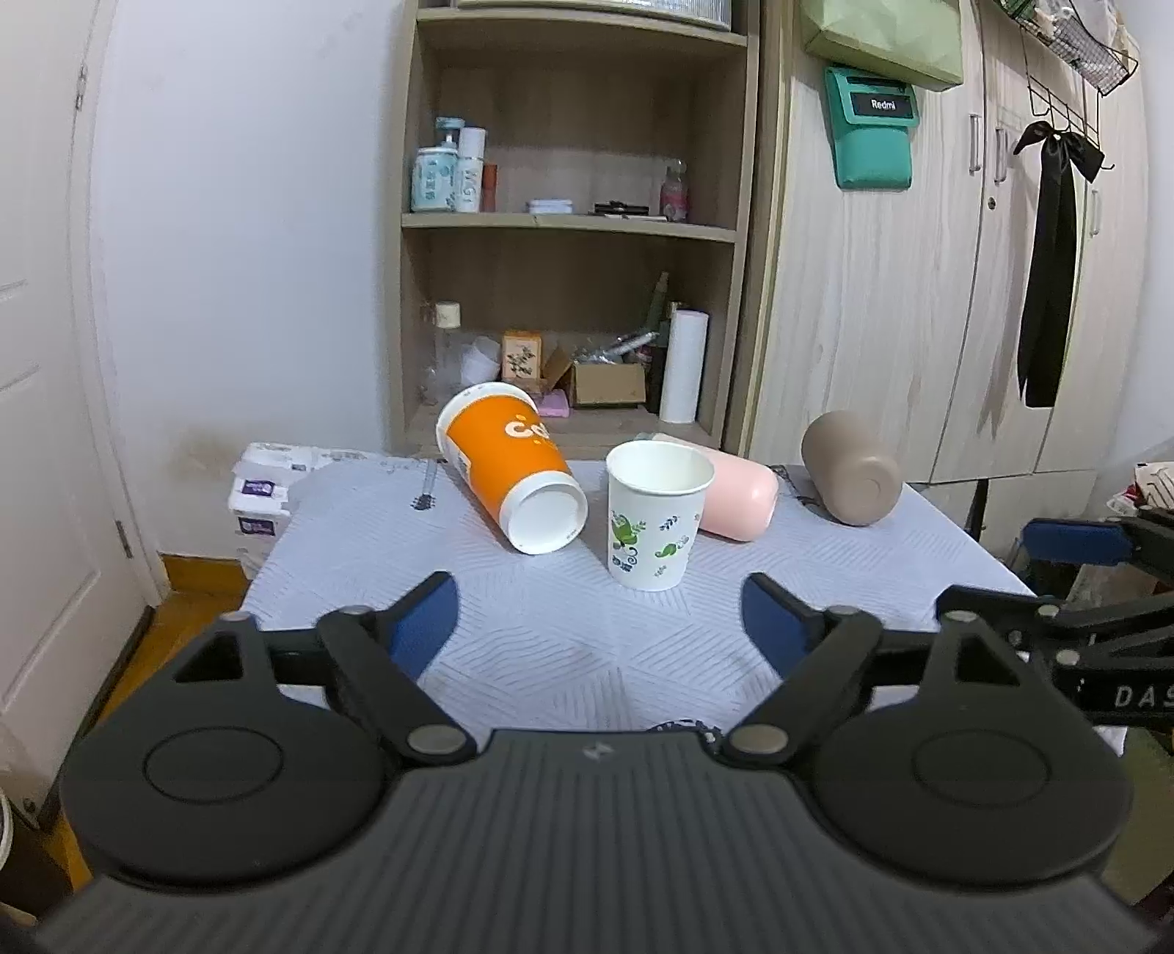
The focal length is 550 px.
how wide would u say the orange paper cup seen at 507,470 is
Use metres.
0.070 m
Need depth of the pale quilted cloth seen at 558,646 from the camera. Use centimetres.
29.3 cm
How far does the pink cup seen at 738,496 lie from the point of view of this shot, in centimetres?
39.0 cm
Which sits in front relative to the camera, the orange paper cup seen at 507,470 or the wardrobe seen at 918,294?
the orange paper cup
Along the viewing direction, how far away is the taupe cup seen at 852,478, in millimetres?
420 mm
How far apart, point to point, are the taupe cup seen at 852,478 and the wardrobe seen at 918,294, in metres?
0.483 m
